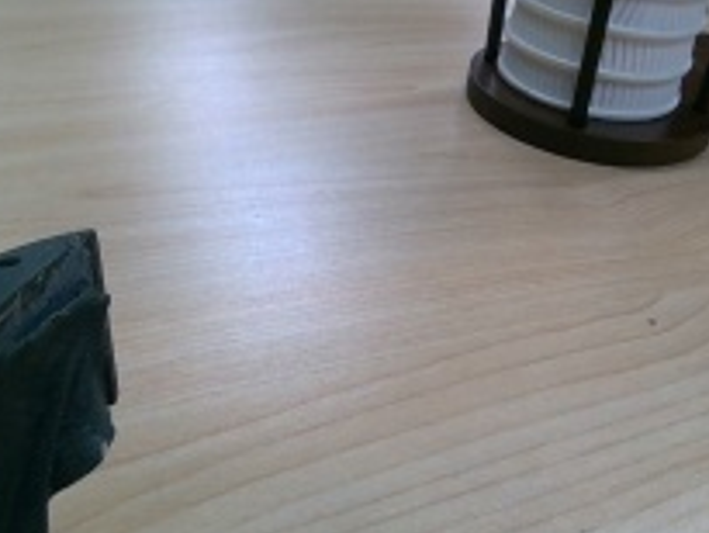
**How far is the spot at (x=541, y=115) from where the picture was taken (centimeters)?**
28.7 cm

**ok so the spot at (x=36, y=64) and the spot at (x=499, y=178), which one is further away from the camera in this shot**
the spot at (x=36, y=64)

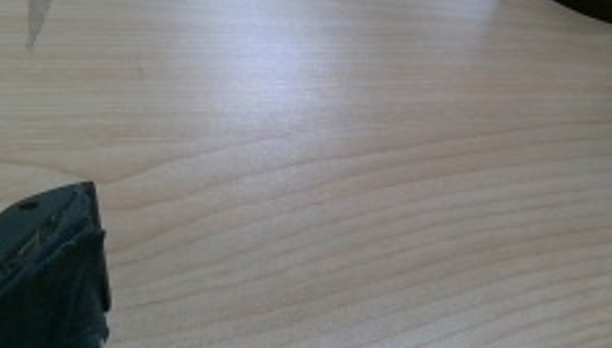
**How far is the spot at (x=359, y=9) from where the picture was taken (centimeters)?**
25.7 cm

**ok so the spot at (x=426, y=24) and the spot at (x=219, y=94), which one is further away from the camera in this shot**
the spot at (x=426, y=24)

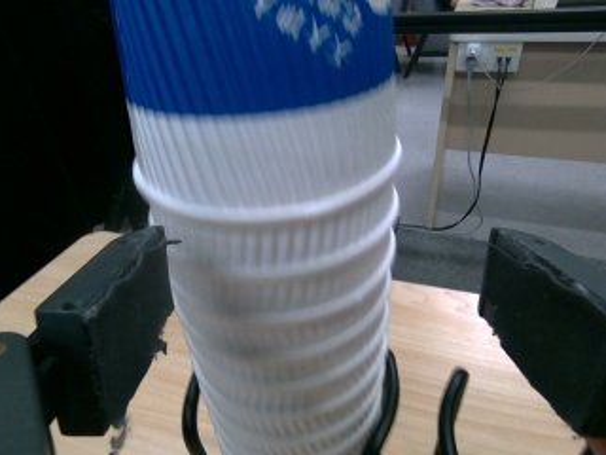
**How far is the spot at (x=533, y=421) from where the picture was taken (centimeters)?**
29.2 cm

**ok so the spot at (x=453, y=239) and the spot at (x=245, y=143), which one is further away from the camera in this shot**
the spot at (x=453, y=239)

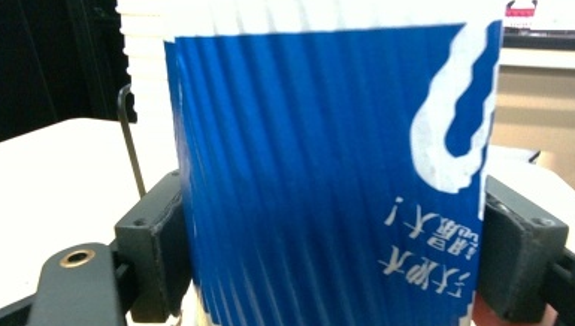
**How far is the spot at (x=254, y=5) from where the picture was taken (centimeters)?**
4.5 cm

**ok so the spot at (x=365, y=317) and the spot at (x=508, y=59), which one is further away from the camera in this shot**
the spot at (x=508, y=59)

